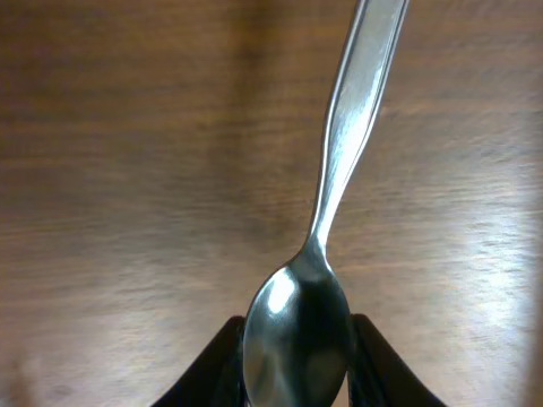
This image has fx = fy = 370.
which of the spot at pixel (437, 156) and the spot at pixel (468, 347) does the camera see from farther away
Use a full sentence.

From the camera's viewpoint, the farther of the spot at pixel (437, 156) and the spot at pixel (468, 347) is the spot at pixel (468, 347).

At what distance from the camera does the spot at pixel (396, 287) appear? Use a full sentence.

The depth of the spot at pixel (396, 287) is 11.6 centimetres.

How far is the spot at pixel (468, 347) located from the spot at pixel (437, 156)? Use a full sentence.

Measured in 3D, the distance from the spot at pixel (468, 347) to the spot at pixel (437, 156) is 7.5 centimetres.

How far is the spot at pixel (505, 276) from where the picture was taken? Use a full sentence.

Along the camera's viewing axis, the spot at pixel (505, 276) is 11.3 centimetres out.

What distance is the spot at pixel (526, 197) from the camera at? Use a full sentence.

The range from the camera to the spot at pixel (526, 197) is 10.2 centimetres.

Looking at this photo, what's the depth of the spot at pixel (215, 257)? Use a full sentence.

The camera sees the spot at pixel (215, 257) at a depth of 11.3 centimetres.

